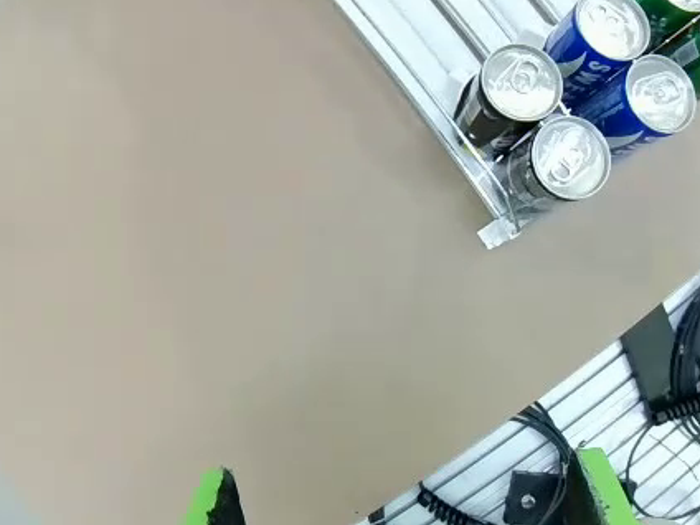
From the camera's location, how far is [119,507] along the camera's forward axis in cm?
46.6

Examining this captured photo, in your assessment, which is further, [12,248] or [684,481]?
[684,481]

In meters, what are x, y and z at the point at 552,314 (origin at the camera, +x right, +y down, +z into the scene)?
(0.165, 0.041, 0.467)

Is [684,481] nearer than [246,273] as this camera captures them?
No

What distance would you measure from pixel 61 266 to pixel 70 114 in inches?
5.25

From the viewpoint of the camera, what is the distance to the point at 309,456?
1.528ft

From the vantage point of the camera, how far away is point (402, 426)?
0.466 m

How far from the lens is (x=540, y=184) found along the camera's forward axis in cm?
34.8

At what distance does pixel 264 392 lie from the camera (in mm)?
468

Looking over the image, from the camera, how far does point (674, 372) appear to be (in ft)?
1.946

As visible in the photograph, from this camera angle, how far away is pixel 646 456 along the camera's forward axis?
0.601 m

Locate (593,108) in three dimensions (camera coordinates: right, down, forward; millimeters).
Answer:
(169, -110, 387)

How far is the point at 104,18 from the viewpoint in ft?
1.571

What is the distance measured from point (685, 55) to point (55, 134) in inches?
19.95

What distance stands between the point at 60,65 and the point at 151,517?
410 mm

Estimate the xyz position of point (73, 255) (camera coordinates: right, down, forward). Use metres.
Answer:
(-0.235, -0.009, 0.473)

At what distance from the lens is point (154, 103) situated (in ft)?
1.560

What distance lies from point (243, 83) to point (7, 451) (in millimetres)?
392

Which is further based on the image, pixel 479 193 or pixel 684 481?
pixel 684 481

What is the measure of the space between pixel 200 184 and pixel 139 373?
164 millimetres

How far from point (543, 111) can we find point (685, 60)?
0.126 metres
